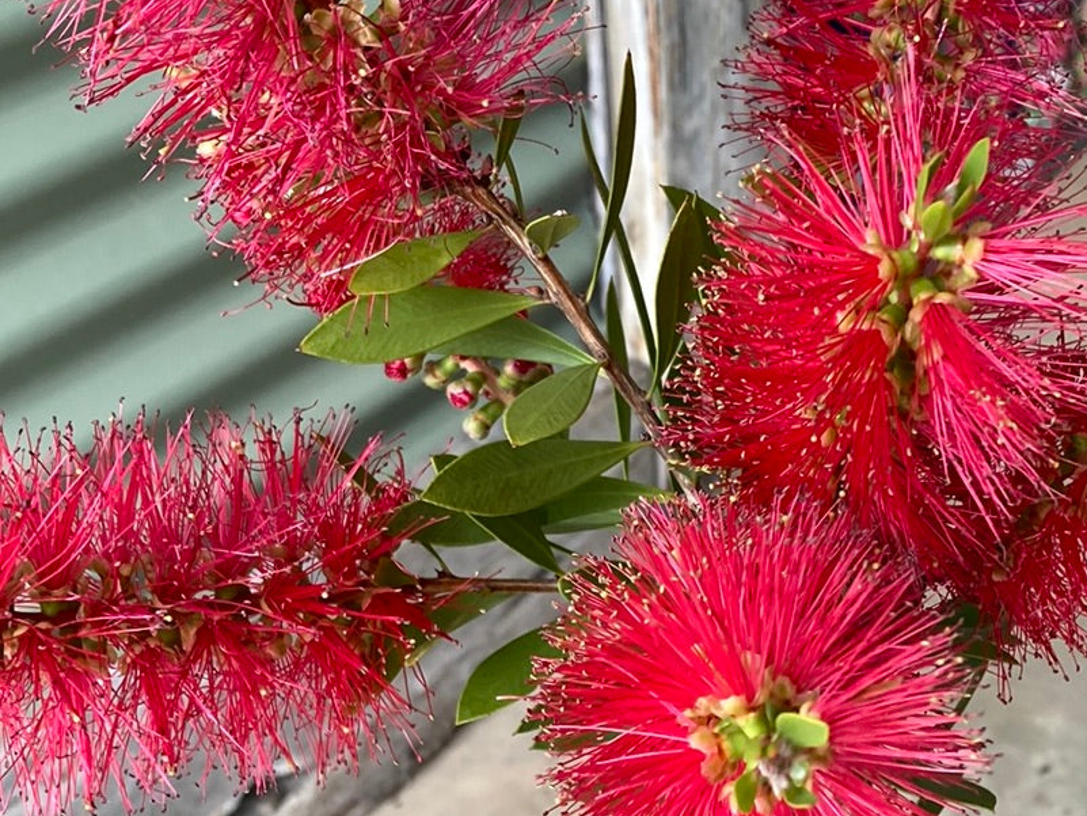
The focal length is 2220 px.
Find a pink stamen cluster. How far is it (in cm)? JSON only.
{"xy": [755, 717], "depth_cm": 27.7}
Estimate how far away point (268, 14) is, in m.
0.28
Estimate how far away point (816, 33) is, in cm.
33.3
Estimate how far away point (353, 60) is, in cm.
28.8
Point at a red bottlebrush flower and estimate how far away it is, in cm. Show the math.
Position in the image: (900, 325)
Edges: (759, 493), (1049, 136)
Size in the image = √((1049 − 759)² + (493 − 136)²) = 460 px
Real size ≈ 6.2 cm
Depth = focal length × real size / size in the image = 2220 × 6.2 / 460 = 29.9 cm
